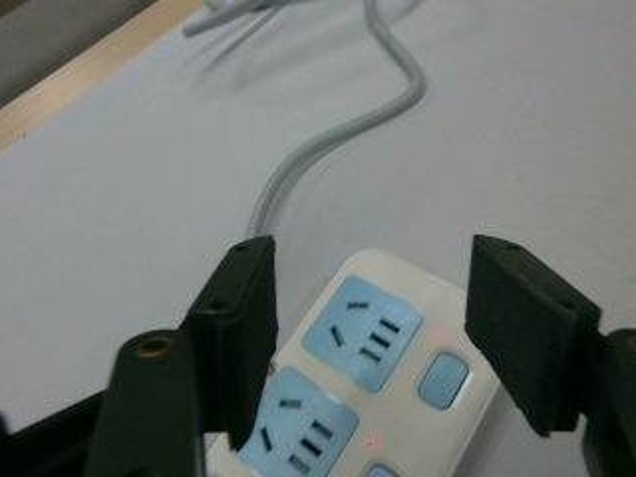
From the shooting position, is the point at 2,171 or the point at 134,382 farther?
the point at 2,171

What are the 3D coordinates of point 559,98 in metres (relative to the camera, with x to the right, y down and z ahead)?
(0.130, -0.076, 0.225)

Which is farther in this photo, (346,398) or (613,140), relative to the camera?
(613,140)

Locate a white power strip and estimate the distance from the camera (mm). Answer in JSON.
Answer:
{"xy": [368, 374], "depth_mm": 149}

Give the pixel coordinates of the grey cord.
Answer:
[354, 120]

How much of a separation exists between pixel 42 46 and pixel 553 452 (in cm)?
246.3

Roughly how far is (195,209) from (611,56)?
0.814 feet

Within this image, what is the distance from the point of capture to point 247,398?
76mm

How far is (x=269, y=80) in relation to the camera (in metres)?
0.292

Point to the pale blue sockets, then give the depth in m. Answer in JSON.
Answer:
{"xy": [364, 332], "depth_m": 0.157}

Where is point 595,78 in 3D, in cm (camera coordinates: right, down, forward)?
(15.1, -8.7, 22.6)

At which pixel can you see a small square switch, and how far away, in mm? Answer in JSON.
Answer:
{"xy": [444, 378], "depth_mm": 144}

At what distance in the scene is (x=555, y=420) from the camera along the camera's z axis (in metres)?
0.073

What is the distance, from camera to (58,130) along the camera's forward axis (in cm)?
32.0

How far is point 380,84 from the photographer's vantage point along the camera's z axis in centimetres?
26.3

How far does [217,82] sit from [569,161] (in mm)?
228

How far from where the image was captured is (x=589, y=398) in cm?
7.0

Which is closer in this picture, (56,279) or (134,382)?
(134,382)

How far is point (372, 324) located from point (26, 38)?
2539 mm

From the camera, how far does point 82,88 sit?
1.184ft

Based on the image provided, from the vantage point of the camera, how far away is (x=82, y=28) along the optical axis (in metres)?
2.001
